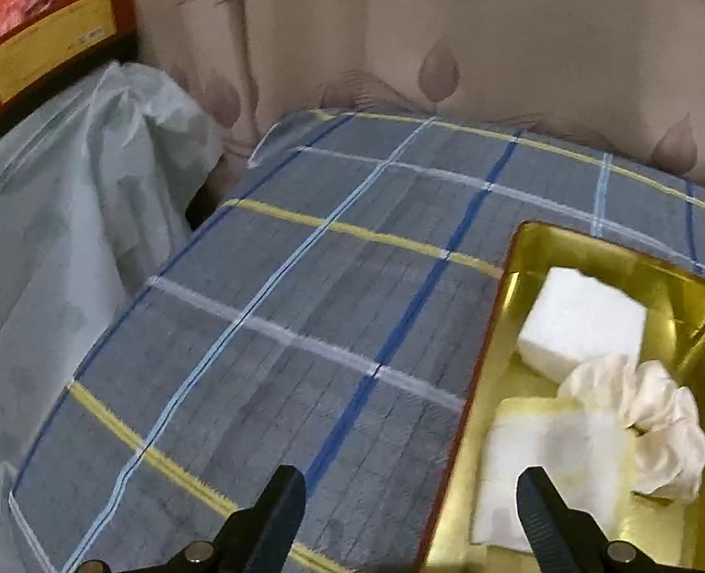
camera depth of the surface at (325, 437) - 198 mm
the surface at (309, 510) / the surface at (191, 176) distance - 742 mm
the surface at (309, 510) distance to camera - 171 mm
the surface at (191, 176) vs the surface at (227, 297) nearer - The surface at (227, 297)
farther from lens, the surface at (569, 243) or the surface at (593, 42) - The surface at (593, 42)
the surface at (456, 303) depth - 252 mm
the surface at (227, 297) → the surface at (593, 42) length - 417 mm
